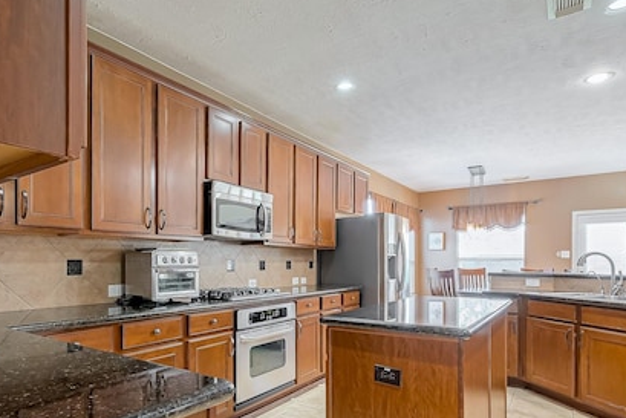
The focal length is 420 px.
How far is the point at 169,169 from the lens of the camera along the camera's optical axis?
2790 mm

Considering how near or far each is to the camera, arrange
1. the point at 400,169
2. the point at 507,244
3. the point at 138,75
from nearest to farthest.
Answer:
the point at 138,75
the point at 400,169
the point at 507,244

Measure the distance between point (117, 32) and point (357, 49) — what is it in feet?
4.87

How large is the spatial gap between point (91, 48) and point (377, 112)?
2490mm

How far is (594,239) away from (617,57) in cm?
499

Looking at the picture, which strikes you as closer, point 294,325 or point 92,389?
point 92,389

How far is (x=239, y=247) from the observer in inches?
152

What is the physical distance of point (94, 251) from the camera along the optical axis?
103 inches

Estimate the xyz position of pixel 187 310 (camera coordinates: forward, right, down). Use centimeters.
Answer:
(253, -78, 62)

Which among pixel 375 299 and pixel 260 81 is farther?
pixel 375 299

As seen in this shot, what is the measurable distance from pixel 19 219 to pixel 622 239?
26.1ft

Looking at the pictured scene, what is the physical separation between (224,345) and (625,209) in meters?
6.80

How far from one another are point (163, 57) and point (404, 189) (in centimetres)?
591

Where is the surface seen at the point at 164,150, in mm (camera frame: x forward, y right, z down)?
(2753, -1002, -387)

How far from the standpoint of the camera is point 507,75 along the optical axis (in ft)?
10.7

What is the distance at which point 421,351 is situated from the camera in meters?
1.81

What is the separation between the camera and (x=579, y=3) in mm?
2316

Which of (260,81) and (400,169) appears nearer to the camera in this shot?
(260,81)

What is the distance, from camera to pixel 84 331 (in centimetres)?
197

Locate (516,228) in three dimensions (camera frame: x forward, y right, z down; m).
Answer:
(7.79, 3.51, 0.36)

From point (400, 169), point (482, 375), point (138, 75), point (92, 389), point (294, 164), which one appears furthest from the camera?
point (400, 169)

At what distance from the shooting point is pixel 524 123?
4407 mm

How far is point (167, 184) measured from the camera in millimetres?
2773
